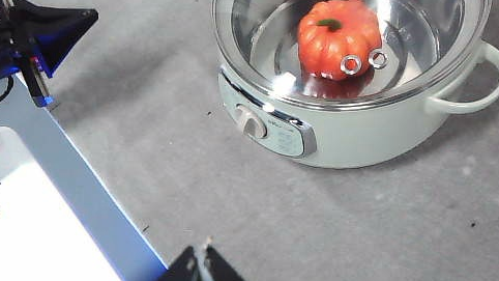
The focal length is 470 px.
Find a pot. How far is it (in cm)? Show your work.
Pixel: (357, 133)
Edges: (216, 44), (491, 44)
Apparent span = 491 - 216 = 275 px
Real span ≈ 23.1 cm
Depth = focal length × real span / apparent span = 470 × 23.1 / 275 = 39.5 cm
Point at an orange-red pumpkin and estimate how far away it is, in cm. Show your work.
Pixel: (336, 36)
Edges: (297, 42), (381, 38)
Apparent span = √((381 - 297)² + (42 - 38)²) = 84 px
Real span ≈ 7.8 cm
Depth = focal length × real span / apparent span = 470 × 7.8 / 84 = 43.6 cm
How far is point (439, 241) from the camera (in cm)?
44.6
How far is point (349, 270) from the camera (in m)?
0.454
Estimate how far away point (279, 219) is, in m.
0.491
